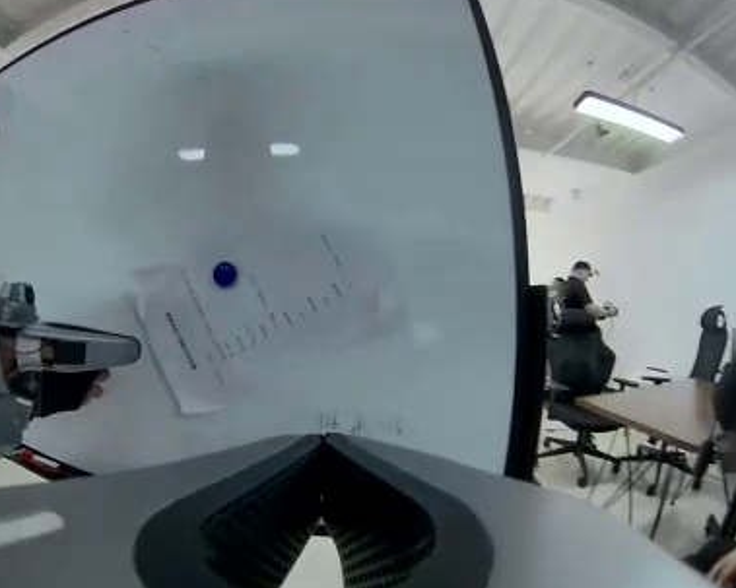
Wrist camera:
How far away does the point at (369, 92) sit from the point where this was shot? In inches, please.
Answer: about 13.4 in
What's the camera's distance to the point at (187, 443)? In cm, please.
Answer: about 29.8 cm
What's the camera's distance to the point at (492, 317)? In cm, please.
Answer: about 33.1 cm
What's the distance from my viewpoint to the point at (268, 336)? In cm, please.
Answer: about 31.4 cm
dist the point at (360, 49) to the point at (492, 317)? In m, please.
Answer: about 0.399 m
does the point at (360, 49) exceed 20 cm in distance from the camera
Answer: yep
